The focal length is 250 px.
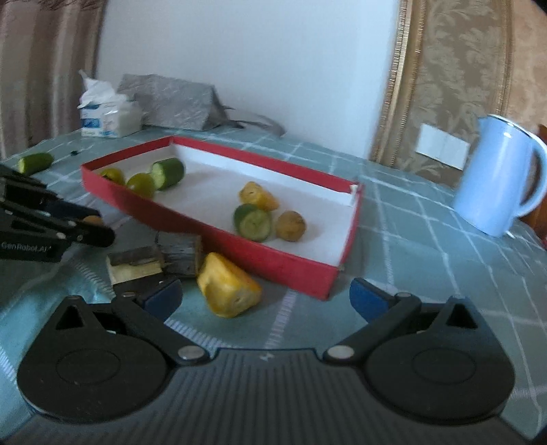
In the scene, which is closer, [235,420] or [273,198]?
[235,420]

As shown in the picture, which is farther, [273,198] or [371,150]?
[371,150]

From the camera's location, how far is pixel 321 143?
2.623 ft

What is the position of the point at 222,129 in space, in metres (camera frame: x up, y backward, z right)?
(0.229, -0.633, -0.114)

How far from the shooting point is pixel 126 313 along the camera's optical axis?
0.229ft

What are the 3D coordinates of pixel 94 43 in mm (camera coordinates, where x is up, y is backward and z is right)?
(817, -782, -808)

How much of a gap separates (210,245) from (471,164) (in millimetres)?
535

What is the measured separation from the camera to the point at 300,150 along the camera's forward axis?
56.7 cm

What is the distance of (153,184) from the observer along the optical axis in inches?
9.98

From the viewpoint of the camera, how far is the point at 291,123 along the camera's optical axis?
0.798 meters

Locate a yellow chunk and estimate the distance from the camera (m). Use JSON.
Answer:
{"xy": [227, 289], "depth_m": 0.151}

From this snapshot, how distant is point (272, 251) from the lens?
0.179 meters

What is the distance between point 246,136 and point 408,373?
61.7 centimetres

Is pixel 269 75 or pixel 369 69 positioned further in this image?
pixel 269 75

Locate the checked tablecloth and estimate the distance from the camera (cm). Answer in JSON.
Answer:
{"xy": [427, 260], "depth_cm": 25.7}

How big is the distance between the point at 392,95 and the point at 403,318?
2.286ft

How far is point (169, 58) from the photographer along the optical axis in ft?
2.614

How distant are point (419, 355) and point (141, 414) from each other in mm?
64

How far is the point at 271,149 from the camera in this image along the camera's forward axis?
528mm
